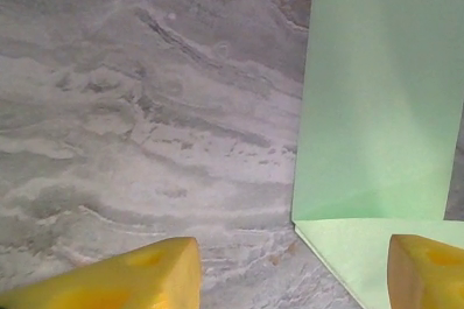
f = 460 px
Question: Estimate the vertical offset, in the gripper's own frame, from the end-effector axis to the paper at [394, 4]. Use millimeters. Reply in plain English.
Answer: The TCP, moving up or down in gripper coordinates to center on the paper at [394, 4], needs to go 27 millimeters up.

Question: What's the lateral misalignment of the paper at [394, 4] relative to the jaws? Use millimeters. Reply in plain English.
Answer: For the fingers to line up with the paper at [394, 4], the hand should shift 38 millimeters right.

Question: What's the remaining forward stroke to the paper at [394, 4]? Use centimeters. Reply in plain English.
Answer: Moving straight along its axis, the tool tip reaches the level of the paper at [394, 4] after 9.9 centimeters.

